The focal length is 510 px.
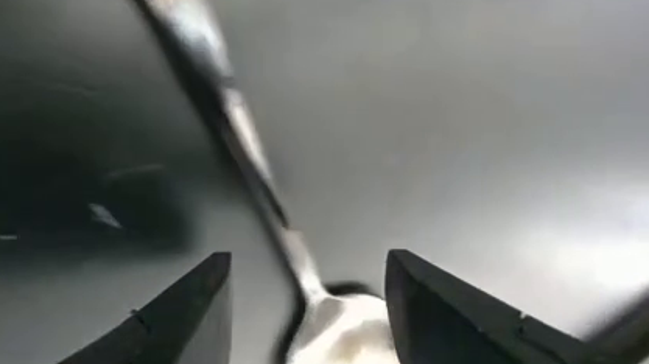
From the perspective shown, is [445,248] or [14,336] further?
[445,248]

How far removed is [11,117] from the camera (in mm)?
85

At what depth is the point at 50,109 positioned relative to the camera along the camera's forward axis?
88mm

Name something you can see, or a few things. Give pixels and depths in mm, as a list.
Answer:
- silver metal spoon (343, 355): 153 mm

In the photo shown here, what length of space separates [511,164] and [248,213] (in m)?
0.096

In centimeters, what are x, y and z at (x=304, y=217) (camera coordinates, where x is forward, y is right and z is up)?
(13.4, -0.6, -0.9)

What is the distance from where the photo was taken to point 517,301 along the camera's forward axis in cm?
21.2

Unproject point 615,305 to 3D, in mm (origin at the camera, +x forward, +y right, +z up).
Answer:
(265, 141, -61)

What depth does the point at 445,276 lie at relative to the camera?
0.095 metres

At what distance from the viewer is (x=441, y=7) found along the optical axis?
0.133 m

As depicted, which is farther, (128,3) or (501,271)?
(501,271)

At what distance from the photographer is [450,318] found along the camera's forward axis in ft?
0.259

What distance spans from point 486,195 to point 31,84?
0.140 metres

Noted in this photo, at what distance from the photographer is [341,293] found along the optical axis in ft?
0.505

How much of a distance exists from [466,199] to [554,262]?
7.2 centimetres

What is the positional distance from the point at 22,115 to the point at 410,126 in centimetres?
9.7

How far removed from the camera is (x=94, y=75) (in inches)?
3.55

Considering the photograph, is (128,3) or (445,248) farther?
(445,248)
